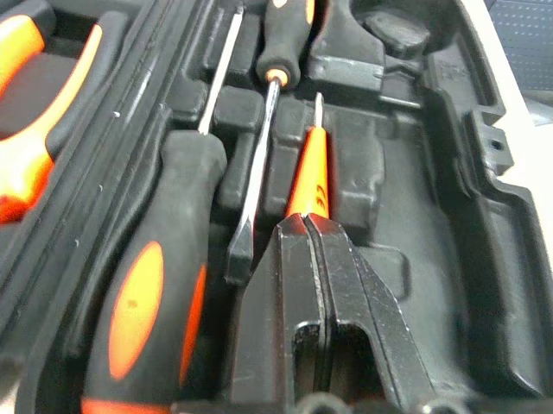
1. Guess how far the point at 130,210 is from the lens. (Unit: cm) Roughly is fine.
around 10 centimetres
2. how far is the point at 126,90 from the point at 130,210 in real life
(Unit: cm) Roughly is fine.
around 5 centimetres
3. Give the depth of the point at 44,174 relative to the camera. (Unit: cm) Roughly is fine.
around 11 centimetres
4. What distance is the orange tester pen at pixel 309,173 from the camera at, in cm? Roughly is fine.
around 12 centimetres
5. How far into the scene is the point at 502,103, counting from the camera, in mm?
around 146 millimetres
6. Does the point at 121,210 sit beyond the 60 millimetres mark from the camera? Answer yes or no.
yes
